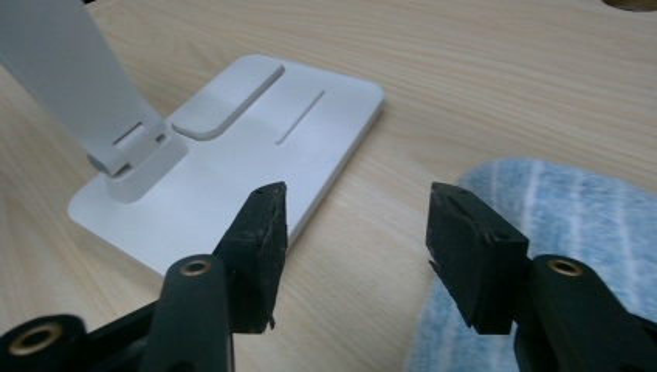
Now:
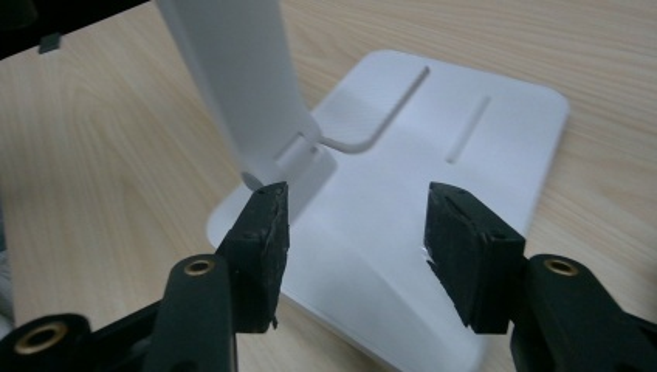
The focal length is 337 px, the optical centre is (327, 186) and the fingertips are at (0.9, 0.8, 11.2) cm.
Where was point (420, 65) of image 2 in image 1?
[277, 66]
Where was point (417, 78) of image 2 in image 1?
[272, 76]
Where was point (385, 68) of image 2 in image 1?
[248, 70]
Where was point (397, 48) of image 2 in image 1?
[269, 54]
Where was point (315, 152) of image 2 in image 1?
[161, 139]
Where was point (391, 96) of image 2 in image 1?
[245, 93]
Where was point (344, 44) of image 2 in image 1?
[230, 55]
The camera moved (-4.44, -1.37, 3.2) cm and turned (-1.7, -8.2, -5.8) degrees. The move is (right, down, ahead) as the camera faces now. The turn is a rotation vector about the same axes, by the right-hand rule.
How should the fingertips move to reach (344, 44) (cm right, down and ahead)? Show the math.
In image 1: (230, 55)
Lens distortion: small
Without the rotation = (230, 55) rotated by (1.7, 8.2, 5.8) degrees = (293, 41)
Parallax in x = 293 − 344 = -51 px
Pixels from centre = 293 − 327 = -34 px
Depth = (focal length × move right − pixels from centre × move ahead) ÷ parallax = (337 × (-4.44) − (-34) × 3.2) ÷ (-51) = (-1496.28 − (-108.8)) ÷ (-51) = -1387.48 ÷ (-51) = 27.2 cm
Right of the camera = (x − centre x) × depth ÷ focal length = (344 − 327) × 27.2 ÷ 337 = 1.4 cm
Down from the camera = (y − centre y) × depth ÷ focal length = (44 − 186) × 27.2 ÷ 337 = -11.5 cm
Offset = (right, down, depth) − fingertips = (1.4, -11.5, 27.2) − (0.9, 0.8, 11.2) = (0.5, -12.3, 16.0) cm
Between the fingers? no
